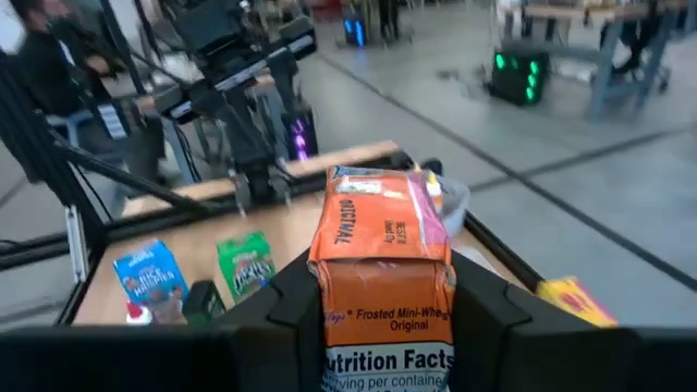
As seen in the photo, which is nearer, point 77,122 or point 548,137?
point 77,122

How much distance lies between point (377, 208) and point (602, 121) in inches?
145.07

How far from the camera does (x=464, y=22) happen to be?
20.422ft

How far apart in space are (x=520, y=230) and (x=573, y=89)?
100.20 inches

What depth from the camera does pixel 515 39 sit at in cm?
352.3

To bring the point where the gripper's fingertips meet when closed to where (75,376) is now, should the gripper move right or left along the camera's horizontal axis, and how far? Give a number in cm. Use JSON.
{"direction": "left", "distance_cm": 3.7}

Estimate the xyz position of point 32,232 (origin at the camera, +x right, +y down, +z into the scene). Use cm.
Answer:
(-214.3, 26.7, 238.3)

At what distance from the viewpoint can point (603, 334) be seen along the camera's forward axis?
0.133ft

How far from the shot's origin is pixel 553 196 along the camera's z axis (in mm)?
2172

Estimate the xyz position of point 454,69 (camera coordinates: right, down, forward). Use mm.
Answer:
(1454, -1677, 4752)

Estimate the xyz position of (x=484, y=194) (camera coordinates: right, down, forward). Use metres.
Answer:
(0.886, 0.006, 2.277)

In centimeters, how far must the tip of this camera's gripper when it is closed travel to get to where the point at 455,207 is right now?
59.3

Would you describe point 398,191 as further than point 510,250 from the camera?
No

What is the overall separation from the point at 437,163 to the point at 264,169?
1.341ft

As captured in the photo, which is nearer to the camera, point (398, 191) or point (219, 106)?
point (398, 191)

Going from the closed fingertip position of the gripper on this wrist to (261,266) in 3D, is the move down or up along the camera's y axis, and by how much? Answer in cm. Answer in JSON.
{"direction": "down", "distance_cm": 9.2}

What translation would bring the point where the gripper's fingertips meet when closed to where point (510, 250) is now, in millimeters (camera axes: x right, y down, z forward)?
(263, 78, 481)

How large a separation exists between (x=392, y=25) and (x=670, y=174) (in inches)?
195.68

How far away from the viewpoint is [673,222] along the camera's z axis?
1.861 m

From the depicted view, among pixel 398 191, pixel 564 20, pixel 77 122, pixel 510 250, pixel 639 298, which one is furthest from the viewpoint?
pixel 564 20

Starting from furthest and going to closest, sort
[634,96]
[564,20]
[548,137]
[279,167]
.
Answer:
[634,96], [564,20], [548,137], [279,167]

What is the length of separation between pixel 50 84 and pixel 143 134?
48.0 centimetres

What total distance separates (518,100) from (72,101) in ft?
11.758

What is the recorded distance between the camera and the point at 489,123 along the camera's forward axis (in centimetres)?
318.8

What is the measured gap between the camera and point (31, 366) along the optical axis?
34 mm

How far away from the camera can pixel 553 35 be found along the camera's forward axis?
336.2cm

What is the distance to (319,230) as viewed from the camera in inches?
3.48
